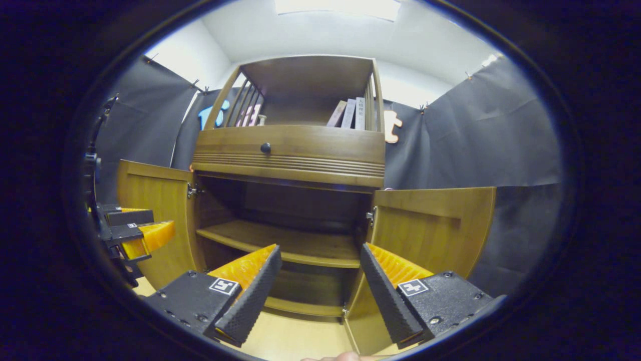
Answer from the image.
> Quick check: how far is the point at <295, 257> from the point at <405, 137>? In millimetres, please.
Looks like 1081 mm.
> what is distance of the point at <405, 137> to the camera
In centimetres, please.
Looks like 98.4 cm.
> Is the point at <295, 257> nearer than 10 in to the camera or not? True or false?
False
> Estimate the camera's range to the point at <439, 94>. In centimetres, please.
Somewhere near 111.3 cm.
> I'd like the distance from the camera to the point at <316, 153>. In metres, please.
I'd say 0.362 m.
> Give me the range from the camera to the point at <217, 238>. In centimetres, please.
Around 38.3 cm.
